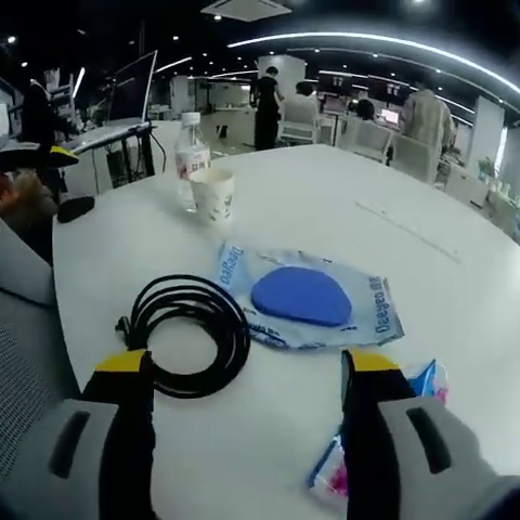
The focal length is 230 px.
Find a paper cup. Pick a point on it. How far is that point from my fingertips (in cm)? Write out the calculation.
Where the fingertips would meet: pixel (265, 348), depth ≈ 12.8 cm
Paper cup: pixel (212, 184), depth ≈ 31.6 cm
Forward = object depth - fingertip depth = 31.6 - 12.8 = 18.8 cm
Right of the fingertips ≈ -5.9 cm
Down from the fingertips ≈ -15.7 cm
Distance = sqrt(forward^2 + right^2 + down^2) = sqrt(18.8^2 + (-5.9)^2 + (-15.7)^2) = 25.2 cm
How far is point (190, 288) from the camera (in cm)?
22.4
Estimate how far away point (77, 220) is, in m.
0.39
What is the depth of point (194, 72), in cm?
423.6
